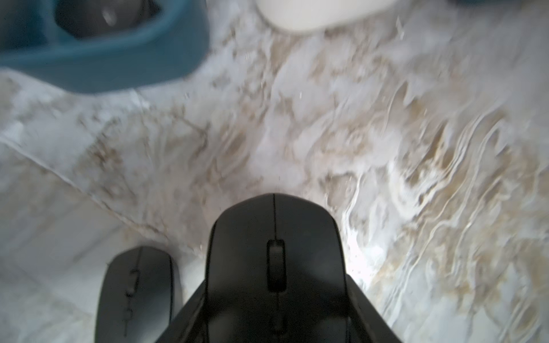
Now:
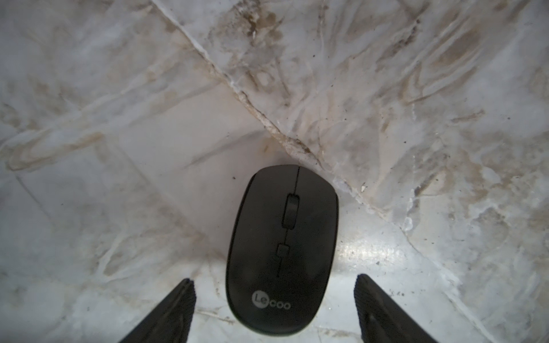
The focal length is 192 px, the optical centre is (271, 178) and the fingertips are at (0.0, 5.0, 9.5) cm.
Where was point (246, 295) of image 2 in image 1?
out of view
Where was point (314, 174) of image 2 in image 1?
[154, 249]
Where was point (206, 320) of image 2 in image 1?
out of view
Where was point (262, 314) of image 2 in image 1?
out of view
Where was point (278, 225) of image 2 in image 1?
[124, 296]
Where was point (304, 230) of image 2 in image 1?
[142, 294]
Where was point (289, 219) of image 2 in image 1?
[131, 290]
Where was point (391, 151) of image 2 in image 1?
[212, 216]
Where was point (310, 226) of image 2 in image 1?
[147, 290]
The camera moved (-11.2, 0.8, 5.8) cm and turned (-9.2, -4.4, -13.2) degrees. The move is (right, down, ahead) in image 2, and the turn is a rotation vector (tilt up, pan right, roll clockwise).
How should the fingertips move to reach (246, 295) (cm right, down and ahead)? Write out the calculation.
Same point in image 1: out of view, so can't triangulate
Depth ≈ 10.1 cm
Right of the camera ≈ -1.3 cm
Down from the camera ≈ 5.8 cm
Offset = (right, down, depth) - fingertips = (-1.3, 5.8, 10.1) - (0.0, 5.0, 9.5) = (-1.3, 0.8, 0.6) cm
Would closing now pinch that exact spot? yes
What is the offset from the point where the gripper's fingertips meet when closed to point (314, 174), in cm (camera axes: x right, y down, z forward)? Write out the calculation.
Same point in image 1: (154, 249)
Lens distortion: small
Corrected for the turn = (154, 249) rotated by (9.2, 4.4, 13.2) degrees = (168, 189)
Shift in x = 168 - 314 = -146 px
Pixels from centre = 168 - 271 = -103 px
Depth = (focal length · move right - pixels from centre · move ahead) / shift = (192 · (-11.2) - (-103) · 5.8) / (-146) = (-2150.4 - (-597.4)) / (-146) = -1553 / (-146) = 10.6 cm
Right of the camera = (x - centre x) · depth / focal length = (314 - 271) · 10.6 / 192 = 2.4 cm
Down from the camera = (y - centre y) · depth / focal length = (174 - 178) · 10.6 / 192 = -0.2 cm
Offset = (right, down, depth) - fingertips = (2.4, -0.2, 10.6) - (0.0, 5.0, 9.5) = (2.4, -5.2, 1.1) cm
Would closing now pinch that exact spot? no
